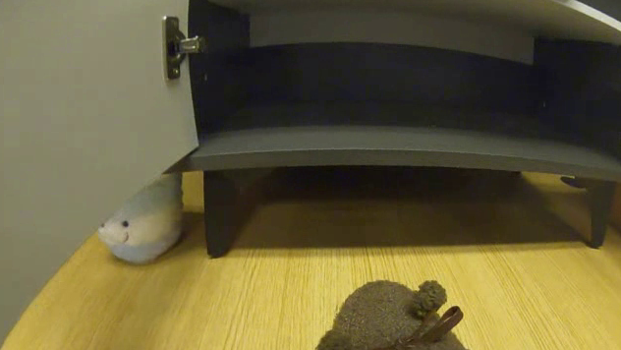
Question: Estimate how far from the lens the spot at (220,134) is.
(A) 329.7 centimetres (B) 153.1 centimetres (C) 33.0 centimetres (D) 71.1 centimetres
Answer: C

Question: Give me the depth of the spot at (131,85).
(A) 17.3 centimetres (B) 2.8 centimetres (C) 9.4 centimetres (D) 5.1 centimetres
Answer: A

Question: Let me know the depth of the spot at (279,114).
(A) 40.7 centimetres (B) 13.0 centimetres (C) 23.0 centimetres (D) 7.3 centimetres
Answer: A

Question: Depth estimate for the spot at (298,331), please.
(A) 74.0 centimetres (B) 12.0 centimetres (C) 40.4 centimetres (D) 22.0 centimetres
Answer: D

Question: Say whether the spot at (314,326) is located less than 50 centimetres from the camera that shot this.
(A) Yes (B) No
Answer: A

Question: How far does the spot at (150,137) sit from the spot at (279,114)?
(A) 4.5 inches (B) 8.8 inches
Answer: B

